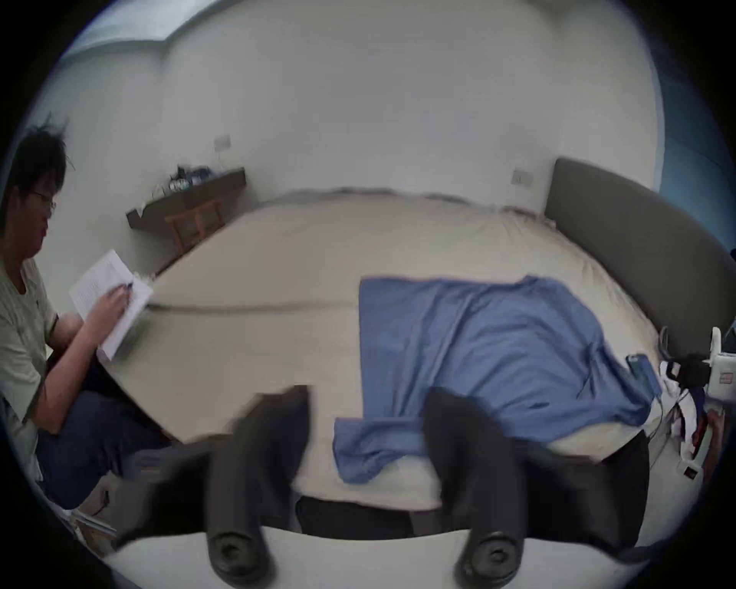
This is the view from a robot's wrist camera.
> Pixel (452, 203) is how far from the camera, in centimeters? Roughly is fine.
Roughly 119 centimeters from the viewpoint.
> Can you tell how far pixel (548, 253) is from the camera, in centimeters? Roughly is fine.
I'd say 73 centimeters.
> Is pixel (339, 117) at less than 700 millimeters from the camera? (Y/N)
N
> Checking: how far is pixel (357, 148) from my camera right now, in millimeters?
Pixel (357, 148) sits about 1189 millimeters away.
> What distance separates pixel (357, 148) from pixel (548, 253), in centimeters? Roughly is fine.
About 123 centimeters, straight-line.
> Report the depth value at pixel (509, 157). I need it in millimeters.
1053 millimeters.
